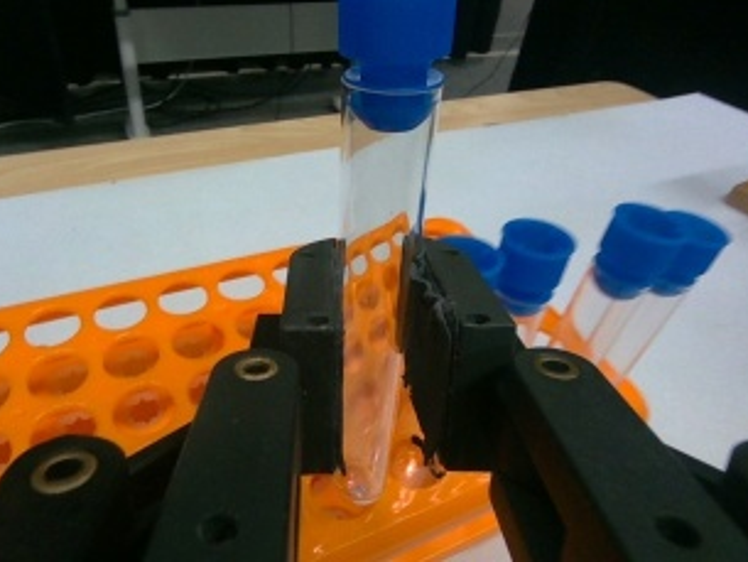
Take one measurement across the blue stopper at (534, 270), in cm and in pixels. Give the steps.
Physical size ≈ 1.4 cm
Edge pixels: (504, 257), (560, 281)
Size in the image = √((560 - 504)² + (281 - 257)²) = 61 px
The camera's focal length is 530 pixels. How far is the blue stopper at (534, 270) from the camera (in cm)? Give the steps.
Distance = focal length · physical size / size in the image = 530 · 1.4 / 61 = 12.2 cm
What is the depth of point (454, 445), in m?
0.08
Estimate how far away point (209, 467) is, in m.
0.06
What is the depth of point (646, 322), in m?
0.15
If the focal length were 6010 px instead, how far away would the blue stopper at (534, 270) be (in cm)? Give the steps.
Distance = focal length · physical size / size in the image = 6010 · 1.4 / 61 = 137.9 cm
